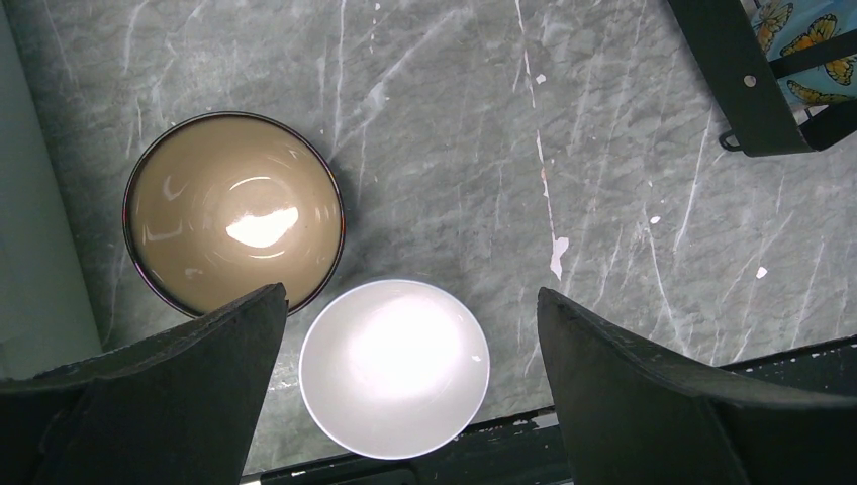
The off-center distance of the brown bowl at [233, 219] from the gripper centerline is 5.0 inches left.
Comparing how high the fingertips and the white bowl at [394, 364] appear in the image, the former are higher.
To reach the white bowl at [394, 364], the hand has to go left.
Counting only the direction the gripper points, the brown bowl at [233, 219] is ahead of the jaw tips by 4.6 inches.
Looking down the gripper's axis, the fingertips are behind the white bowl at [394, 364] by 2.1 inches.
